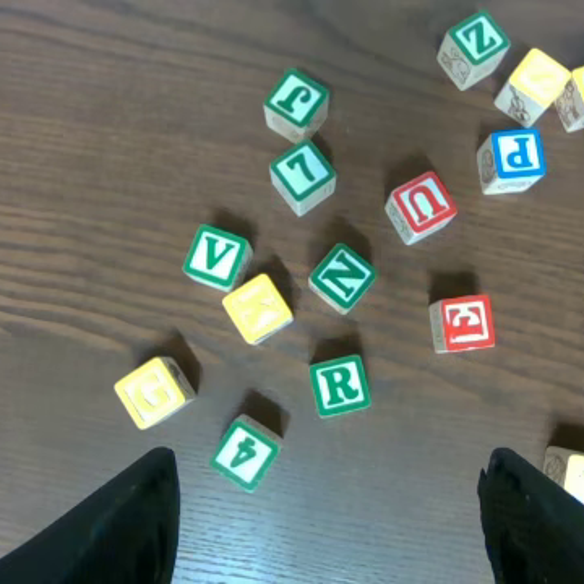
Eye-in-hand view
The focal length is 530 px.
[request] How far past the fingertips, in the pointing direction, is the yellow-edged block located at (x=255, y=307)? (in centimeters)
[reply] The yellow-edged block located at (x=255, y=307): 19.5 cm.
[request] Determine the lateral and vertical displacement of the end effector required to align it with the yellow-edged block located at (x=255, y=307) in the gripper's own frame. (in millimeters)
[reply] It's 40 mm to the left and 67 mm down.
